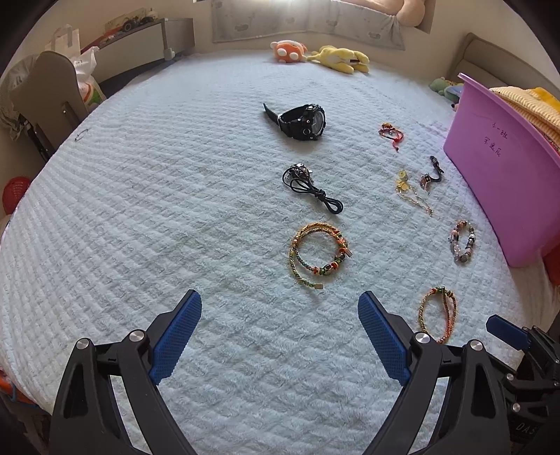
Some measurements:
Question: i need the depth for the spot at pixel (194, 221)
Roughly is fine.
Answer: approximately 20 cm

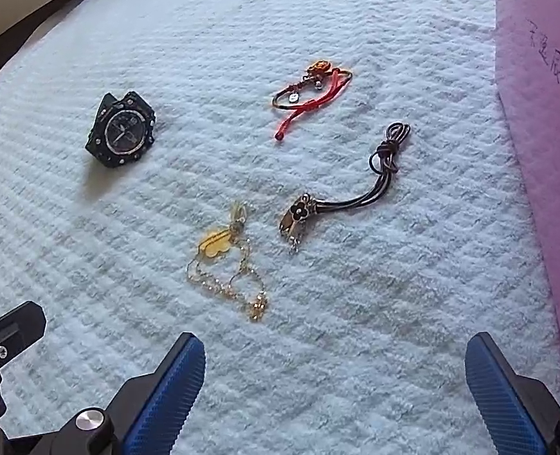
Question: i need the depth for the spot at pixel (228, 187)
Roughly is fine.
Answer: approximately 27 cm

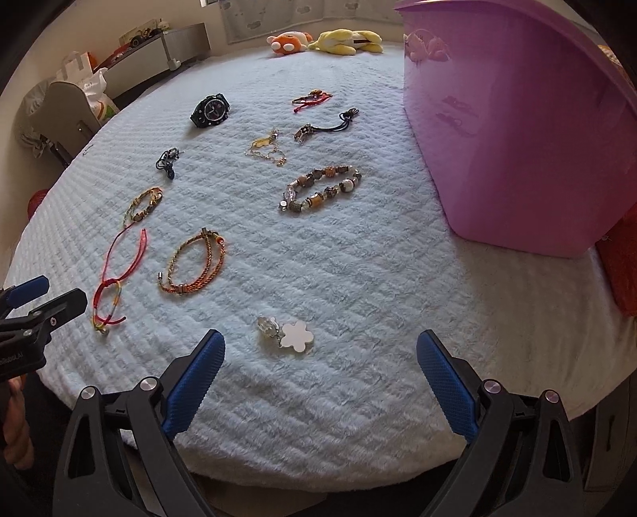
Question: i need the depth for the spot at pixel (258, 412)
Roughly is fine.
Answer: approximately 13 cm

